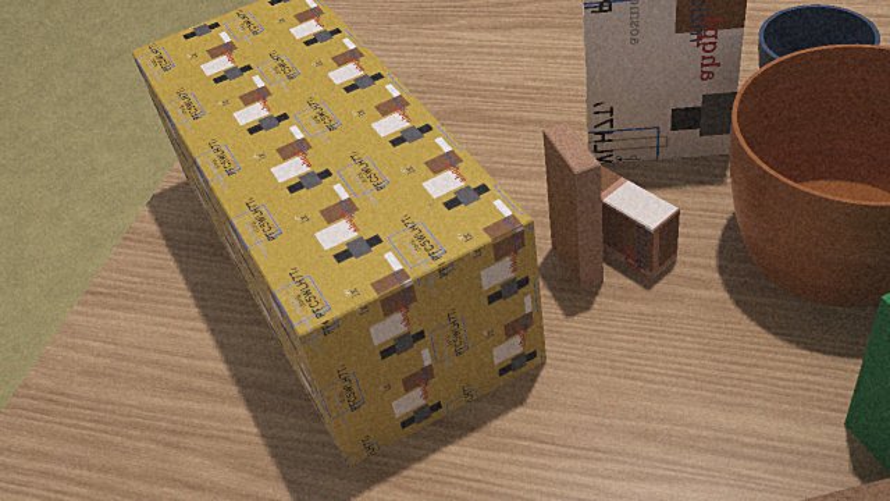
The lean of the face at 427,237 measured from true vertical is 90 degrees.
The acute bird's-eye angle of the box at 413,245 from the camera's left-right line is 61 degrees.
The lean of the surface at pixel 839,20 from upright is 5 degrees.
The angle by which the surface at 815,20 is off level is 85 degrees.
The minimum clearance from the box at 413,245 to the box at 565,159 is 4.1 centimetres.
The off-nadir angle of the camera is 45 degrees.
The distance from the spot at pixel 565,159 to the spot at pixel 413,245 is 9.7 centimetres.
